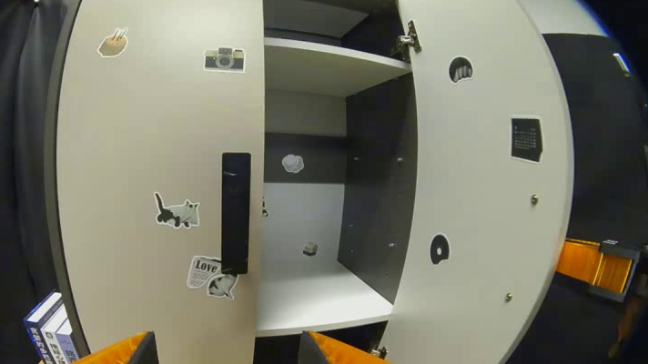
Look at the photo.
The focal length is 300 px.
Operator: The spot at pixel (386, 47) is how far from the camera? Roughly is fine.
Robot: 48 cm
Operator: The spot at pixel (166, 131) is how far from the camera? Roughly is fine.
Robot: 28 cm
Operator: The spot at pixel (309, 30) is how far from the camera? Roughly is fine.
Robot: 60 cm
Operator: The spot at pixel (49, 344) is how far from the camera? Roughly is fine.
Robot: 28 cm
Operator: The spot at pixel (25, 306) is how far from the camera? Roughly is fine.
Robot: 41 cm
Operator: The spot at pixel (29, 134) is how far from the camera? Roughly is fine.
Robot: 48 cm
